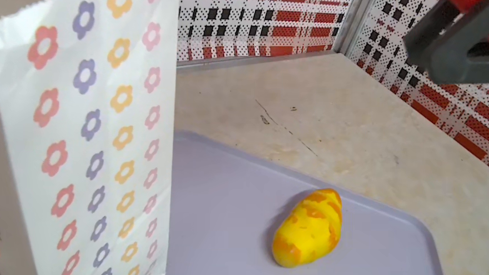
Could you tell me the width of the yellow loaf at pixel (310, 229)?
Around 5.7 cm across.

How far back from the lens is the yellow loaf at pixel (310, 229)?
41.0 cm or so.

